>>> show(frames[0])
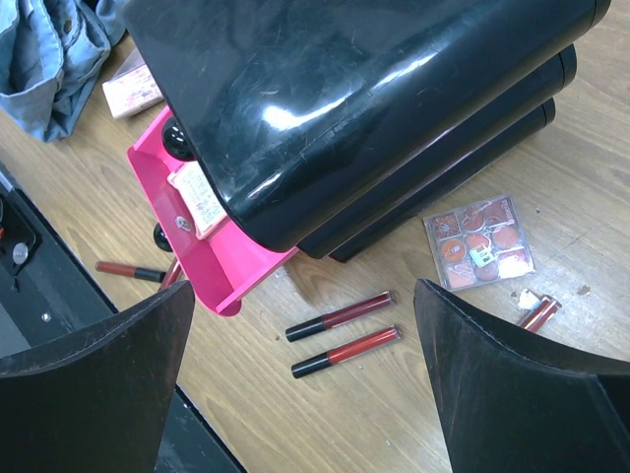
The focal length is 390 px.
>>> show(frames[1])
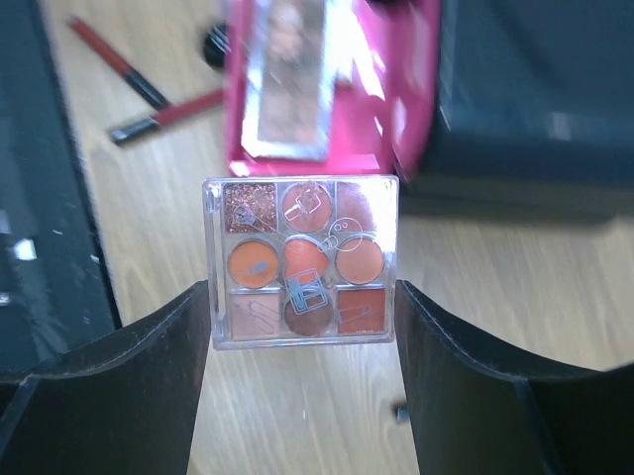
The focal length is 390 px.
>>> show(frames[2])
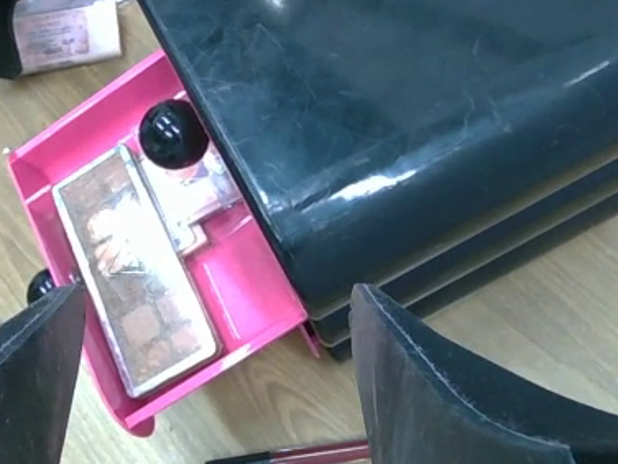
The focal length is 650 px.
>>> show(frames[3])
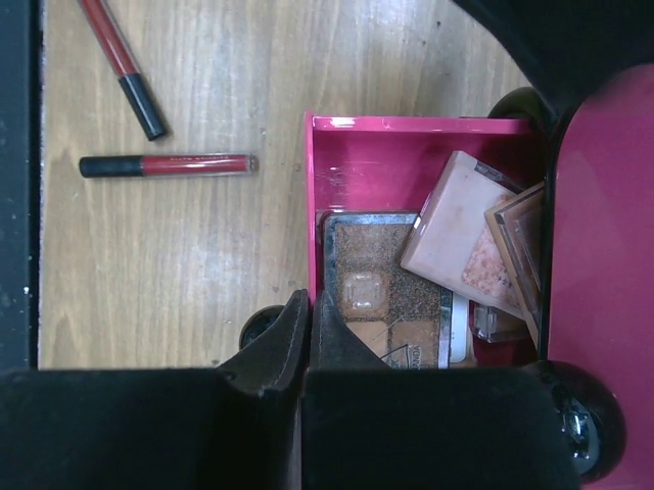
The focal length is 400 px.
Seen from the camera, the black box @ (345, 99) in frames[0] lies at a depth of 173 millimetres.
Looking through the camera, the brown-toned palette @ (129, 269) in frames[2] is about 323 millimetres away.
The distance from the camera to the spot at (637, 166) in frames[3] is 96 millimetres.
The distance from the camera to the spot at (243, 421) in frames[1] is 316 millimetres.
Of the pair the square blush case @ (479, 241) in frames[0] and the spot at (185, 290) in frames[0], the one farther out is the square blush case @ (479, 241) in frames[0].
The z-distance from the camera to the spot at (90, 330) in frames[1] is 314 millimetres.
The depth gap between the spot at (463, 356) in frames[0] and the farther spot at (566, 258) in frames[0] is 191 millimetres.
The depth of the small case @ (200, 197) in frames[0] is 326 millimetres.
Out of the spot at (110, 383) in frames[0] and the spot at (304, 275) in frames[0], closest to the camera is the spot at (110, 383) in frames[0].
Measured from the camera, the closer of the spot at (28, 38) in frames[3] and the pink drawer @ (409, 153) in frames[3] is the pink drawer @ (409, 153) in frames[3].
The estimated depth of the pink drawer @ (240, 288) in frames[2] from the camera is 331 millimetres.
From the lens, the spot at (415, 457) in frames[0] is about 314 millimetres away.
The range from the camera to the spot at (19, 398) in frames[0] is 63 millimetres.
